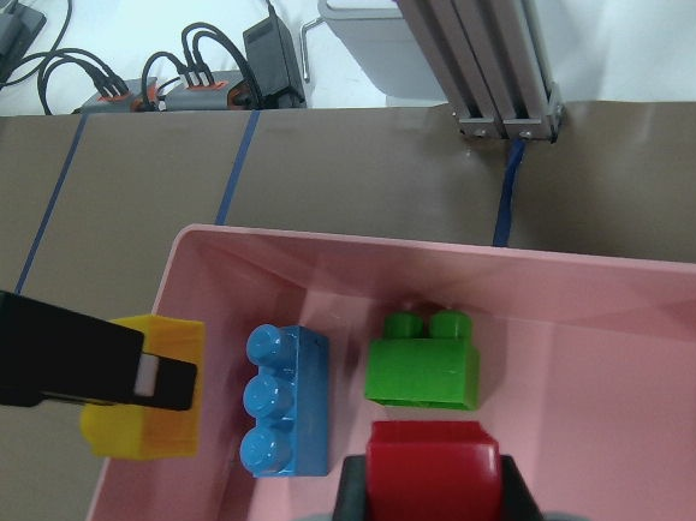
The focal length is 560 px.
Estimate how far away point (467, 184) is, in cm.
39.3
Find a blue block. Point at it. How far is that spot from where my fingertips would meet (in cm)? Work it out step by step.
Where the fingertips would meet: at (428, 489), depth: about 16.0 cm
Blue block: at (286, 396), depth: about 34.4 cm
Ahead = object depth - fingertip depth = 34.4 - 16.0 = 18.4 cm
Right of the fingertips: about -7.4 cm
Down from the fingertips: about 0.9 cm
Straight-line distance = sqrt(ahead^2 + right^2 + down^2) = sqrt(18.4^2 + (-7.4)^2 + 0.9^2) = 19.9 cm
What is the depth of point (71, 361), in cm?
20.7
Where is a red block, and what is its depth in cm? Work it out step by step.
Location: (434, 474)
Edge pixels: (369, 498), (500, 498)
Apparent size = 500 - 369 = 131 px
Physical size: about 3.1 cm
Depth = focal length * physical size / apparent size = 560 * 3.1 / 131 = 13.3 cm
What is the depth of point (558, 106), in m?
0.362
